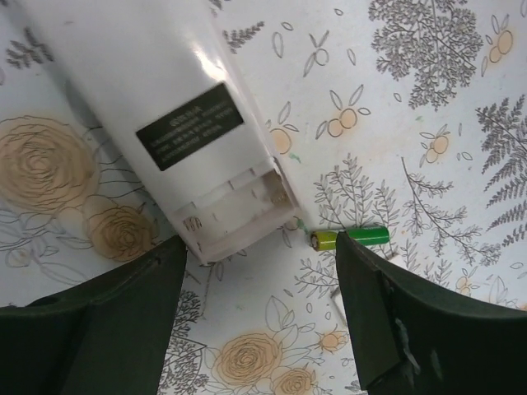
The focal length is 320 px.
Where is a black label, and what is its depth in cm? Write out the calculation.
Position in the image: (209, 115)
Edge pixels: (149, 151), (233, 101)
Size in pixels = √((233 - 149)² + (151 - 101)²) = 98 px
Real size ≈ 3.6 cm
Depth = focal length · real size / size in pixels = 320 · 3.6 / 98 = 11.8 cm
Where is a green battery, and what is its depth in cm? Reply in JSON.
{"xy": [375, 234], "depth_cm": 17.3}
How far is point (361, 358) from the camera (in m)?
0.11
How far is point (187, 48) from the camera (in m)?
0.11
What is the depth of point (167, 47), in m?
0.11
